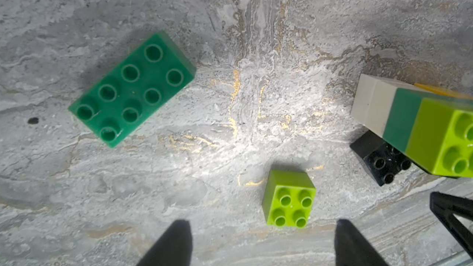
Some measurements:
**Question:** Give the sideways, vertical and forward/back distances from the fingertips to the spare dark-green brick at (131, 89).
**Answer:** left 0.073 meters, up 0.028 meters and forward 0.063 meters

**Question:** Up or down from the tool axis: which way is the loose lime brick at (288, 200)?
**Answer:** down

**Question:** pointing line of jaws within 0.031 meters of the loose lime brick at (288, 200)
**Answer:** no

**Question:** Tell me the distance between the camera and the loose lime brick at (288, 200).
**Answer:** 0.175 meters

